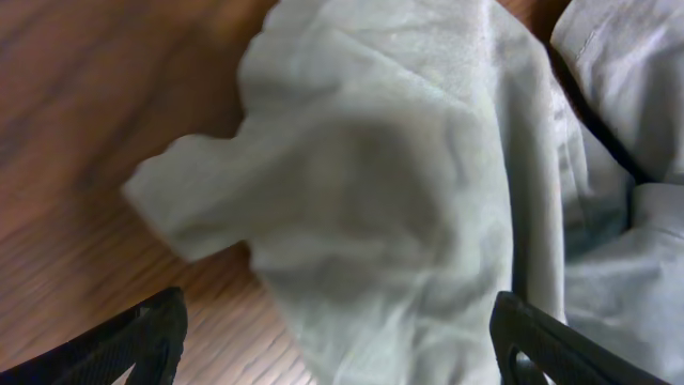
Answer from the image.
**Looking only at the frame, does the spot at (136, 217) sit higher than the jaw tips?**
yep

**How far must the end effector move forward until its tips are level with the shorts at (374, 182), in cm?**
2.5 centimeters

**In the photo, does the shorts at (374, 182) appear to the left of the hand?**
nope

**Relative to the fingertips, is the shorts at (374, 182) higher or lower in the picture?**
higher

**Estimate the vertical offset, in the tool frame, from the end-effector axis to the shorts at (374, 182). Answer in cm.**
up 3.0 centimeters

